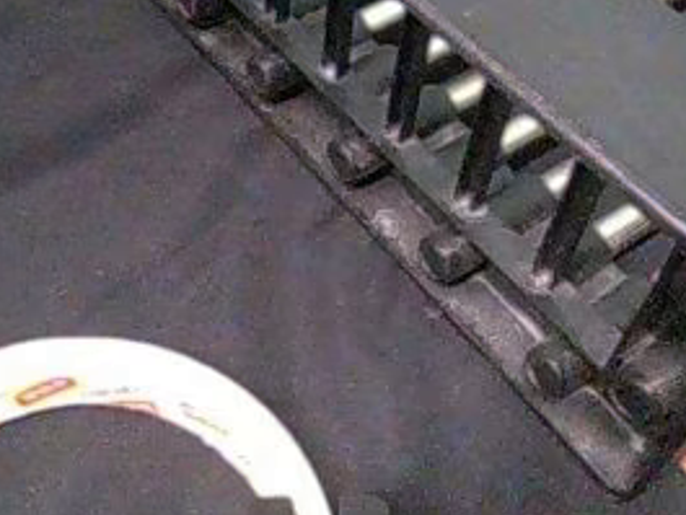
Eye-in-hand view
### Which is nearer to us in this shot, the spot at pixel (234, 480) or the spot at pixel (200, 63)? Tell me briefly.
The spot at pixel (234, 480), I think.

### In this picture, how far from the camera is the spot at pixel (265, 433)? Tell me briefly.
I'd estimate 186 mm.

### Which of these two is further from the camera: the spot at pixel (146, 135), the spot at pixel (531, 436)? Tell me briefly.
the spot at pixel (146, 135)

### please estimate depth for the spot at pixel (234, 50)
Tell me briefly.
It's about 249 mm away.

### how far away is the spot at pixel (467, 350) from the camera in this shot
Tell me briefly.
210 mm.

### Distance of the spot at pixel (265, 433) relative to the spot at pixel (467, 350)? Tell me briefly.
That's roughly 48 mm.

